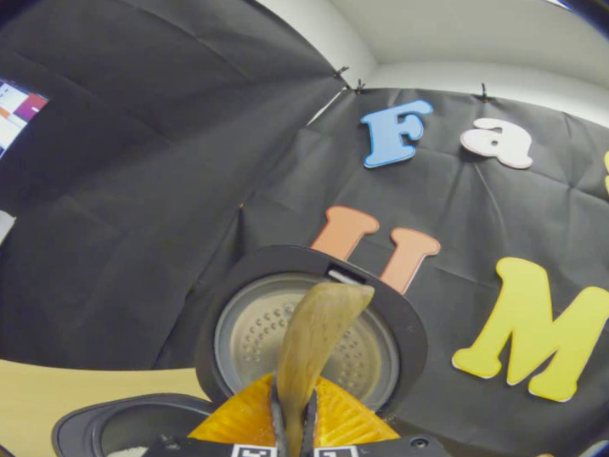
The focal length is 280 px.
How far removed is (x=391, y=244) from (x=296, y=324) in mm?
655

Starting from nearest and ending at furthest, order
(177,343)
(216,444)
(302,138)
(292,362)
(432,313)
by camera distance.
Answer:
(216,444) → (292,362) → (432,313) → (177,343) → (302,138)

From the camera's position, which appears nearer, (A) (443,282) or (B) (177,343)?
(A) (443,282)

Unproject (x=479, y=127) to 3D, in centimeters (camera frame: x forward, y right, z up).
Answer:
(78.4, 60.9, 42.9)

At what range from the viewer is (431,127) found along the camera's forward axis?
89.2cm

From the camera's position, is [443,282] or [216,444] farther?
[443,282]

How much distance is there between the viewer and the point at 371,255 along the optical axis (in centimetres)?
72.8

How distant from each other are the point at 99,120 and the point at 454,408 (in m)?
1.471

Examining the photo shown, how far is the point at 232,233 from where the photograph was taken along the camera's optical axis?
96.0 centimetres

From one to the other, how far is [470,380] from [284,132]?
112.7 cm

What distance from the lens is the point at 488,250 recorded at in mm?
552

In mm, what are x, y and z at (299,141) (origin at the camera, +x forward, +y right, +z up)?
(1094, -16, 407)

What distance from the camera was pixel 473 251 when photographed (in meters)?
0.574

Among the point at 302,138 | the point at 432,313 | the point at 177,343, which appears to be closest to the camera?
the point at 432,313

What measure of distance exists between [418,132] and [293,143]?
1.609 ft

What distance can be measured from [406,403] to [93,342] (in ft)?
2.975

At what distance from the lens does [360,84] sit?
144.1 centimetres

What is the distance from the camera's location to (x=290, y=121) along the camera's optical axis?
1124mm

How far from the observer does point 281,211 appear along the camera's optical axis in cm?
93.8

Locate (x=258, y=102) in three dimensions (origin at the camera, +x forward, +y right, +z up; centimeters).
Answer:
(105.6, -17.9, 61.0)

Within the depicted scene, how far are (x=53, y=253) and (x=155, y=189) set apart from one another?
0.434 meters

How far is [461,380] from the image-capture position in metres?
0.417

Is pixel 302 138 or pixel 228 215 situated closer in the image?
pixel 228 215
